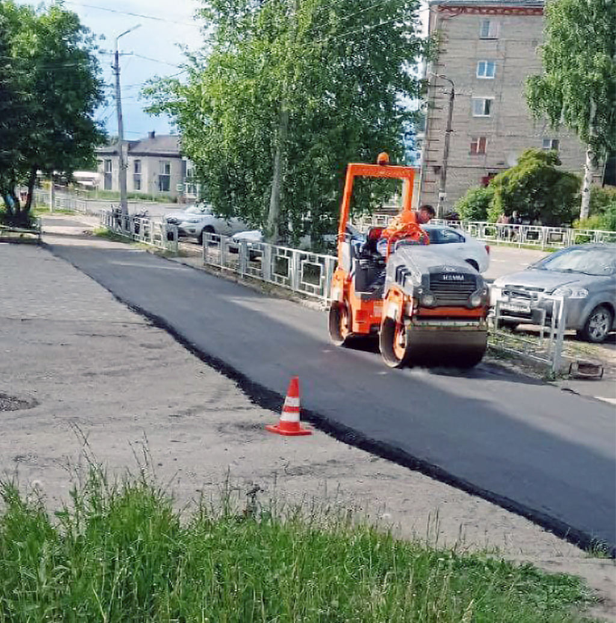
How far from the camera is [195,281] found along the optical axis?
2147cm

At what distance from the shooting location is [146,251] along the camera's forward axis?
3038cm

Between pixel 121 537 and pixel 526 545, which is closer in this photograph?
pixel 121 537

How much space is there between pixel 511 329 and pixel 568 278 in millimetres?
1770

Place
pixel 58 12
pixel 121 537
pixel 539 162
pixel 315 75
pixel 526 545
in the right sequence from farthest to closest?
pixel 539 162 > pixel 58 12 > pixel 315 75 > pixel 526 545 > pixel 121 537

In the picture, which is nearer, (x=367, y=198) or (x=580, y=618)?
(x=580, y=618)

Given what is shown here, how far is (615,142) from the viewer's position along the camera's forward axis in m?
42.2

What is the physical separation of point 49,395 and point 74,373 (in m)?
1.19

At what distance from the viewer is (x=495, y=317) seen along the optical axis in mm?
13711

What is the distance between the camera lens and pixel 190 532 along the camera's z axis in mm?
4398

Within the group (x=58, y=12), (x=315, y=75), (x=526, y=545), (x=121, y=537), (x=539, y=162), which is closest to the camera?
(x=121, y=537)

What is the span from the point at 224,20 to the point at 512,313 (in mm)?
13264

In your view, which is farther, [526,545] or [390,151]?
[390,151]

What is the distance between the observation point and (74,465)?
21.5ft

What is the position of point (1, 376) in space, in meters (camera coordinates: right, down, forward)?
(-3.32, 0.70, 9.73)

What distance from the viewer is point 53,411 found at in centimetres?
831

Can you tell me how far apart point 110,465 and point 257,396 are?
311cm

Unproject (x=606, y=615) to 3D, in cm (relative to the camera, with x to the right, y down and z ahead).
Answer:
(146, 149, 441)

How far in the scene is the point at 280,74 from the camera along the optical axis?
70.5ft

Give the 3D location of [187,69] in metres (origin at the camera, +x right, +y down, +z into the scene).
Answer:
(-3.27, -6.57, 24.36)

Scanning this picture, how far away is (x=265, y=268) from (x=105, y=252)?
30.0ft

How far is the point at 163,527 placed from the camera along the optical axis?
14.0ft

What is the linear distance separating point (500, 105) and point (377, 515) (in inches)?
2185
